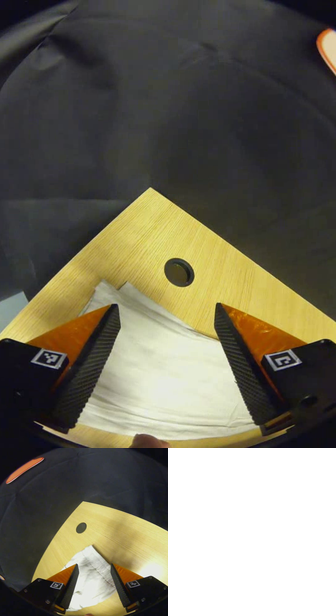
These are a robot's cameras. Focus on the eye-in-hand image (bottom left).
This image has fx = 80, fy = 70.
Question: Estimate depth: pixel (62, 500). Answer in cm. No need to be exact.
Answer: 33 centimetres from the camera.

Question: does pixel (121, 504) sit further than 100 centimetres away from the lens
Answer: no

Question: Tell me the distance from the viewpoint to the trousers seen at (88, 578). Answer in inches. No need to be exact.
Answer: Close to 7 inches.

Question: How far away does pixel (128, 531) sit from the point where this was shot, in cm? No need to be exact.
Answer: 19 centimetres, roughly.

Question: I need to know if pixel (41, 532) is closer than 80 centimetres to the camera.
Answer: yes

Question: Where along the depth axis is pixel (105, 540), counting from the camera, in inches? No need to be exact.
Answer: The camera is 9 inches from pixel (105, 540).

